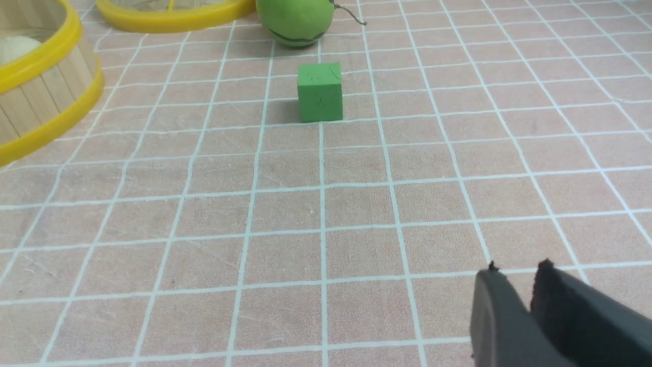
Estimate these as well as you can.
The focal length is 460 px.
- How much distance separates the camera from the green block @ (319, 93)?
- around 36.8 cm
- How much distance separates the camera from pixel (25, 126)?
- around 36.2 cm
- How much distance separates the camera from pixel (273, 97)?
- around 41.4 cm
- How much distance separates the camera from pixel (319, 280)?
- around 27.0 cm
- How much distance separates the camera from pixel (268, 252)?
- around 28.7 cm
